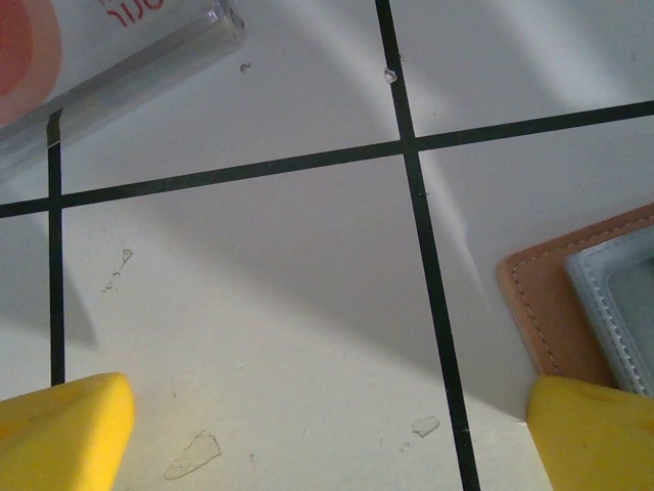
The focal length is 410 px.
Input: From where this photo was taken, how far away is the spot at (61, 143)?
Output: Approximately 11.5 cm.
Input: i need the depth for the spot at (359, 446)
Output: Approximately 9.6 cm.
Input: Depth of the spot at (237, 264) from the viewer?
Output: Approximately 10.6 cm.
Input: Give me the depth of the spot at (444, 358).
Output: Approximately 9.8 cm.
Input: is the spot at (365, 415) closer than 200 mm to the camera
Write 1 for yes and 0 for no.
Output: 1
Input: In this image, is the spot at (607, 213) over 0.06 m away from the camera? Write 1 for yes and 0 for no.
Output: 1
